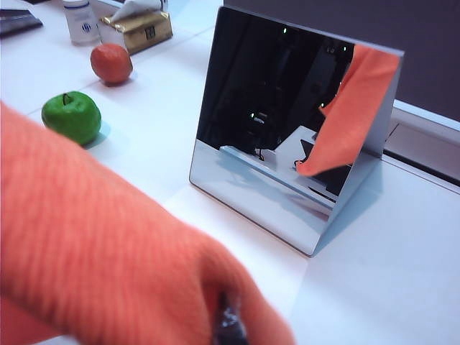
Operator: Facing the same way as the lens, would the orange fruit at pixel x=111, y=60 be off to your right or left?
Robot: left
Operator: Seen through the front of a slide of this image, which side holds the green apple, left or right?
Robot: left
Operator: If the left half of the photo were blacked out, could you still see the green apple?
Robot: no
